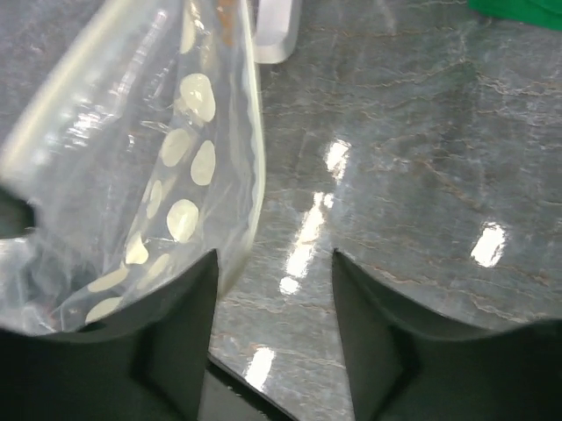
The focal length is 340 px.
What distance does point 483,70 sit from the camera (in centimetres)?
22.5

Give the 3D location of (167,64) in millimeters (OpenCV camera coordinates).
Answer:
(-113, -148, 343)

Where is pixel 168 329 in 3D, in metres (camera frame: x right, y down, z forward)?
(-0.026, 0.028, 0.081)

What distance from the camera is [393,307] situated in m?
0.086

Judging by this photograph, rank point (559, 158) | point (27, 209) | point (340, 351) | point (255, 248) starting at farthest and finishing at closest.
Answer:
point (255, 248) → point (340, 351) → point (559, 158) → point (27, 209)

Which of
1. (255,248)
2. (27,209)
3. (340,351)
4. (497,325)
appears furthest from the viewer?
(255,248)

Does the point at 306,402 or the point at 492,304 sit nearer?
the point at 492,304

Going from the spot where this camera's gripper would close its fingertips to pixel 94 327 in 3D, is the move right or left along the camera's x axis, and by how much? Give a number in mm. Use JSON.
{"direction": "left", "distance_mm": 38}

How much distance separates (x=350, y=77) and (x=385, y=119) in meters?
0.043

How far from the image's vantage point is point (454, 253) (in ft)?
0.801

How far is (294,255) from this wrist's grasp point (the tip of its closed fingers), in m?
0.156

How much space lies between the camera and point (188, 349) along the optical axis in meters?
0.098

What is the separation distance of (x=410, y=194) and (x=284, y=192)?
0.343 feet

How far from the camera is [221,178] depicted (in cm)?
32.9

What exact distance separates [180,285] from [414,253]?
201 millimetres

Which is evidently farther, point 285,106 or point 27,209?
point 285,106

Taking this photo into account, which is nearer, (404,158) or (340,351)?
(404,158)

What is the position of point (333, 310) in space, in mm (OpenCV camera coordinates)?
(46, 85, 291)

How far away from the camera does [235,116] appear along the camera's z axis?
31.5cm

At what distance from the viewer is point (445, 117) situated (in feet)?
0.781

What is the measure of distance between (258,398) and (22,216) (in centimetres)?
28.4

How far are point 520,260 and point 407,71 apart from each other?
15.1cm

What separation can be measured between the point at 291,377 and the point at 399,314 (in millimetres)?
269

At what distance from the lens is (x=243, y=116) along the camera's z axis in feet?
1.021

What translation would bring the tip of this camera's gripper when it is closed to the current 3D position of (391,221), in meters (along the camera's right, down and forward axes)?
(0.087, -0.013, 0.113)

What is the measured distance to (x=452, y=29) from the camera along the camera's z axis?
9.09 inches

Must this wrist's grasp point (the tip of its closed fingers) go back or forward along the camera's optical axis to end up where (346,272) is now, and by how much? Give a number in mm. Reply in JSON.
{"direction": "back", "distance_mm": 30}
